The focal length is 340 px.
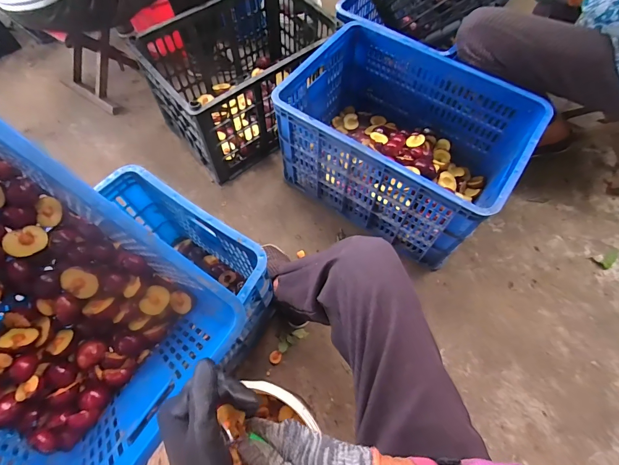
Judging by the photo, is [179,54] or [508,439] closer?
[508,439]

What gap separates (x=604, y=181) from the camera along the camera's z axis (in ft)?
3.300

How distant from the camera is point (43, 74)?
1202 mm

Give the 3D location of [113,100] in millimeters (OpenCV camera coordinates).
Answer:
(-684, -460, 1173)

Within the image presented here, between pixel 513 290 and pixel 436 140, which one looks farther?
pixel 436 140

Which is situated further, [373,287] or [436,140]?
[436,140]

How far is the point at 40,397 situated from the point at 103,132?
851mm

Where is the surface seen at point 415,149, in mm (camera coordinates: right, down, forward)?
(289, -225, 918)

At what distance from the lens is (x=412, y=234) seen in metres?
0.848

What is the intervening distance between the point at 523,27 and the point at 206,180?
909 mm

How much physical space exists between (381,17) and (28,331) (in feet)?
3.973

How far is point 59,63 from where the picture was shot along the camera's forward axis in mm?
1216

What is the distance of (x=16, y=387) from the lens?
539 mm

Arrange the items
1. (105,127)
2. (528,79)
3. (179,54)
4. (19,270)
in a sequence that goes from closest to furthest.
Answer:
(19,270)
(528,79)
(179,54)
(105,127)

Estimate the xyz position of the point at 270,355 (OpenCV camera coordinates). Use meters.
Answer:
(-0.093, 0.295, 0.809)

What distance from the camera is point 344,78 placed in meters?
1.034

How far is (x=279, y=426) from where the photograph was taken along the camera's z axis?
32.8 centimetres

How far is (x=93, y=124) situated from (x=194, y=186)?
0.431 m

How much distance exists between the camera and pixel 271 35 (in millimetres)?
1144

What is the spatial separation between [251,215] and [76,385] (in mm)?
605

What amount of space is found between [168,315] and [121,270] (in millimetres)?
113

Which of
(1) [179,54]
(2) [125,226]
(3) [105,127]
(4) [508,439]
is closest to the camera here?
(2) [125,226]

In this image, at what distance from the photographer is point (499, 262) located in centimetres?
90.9
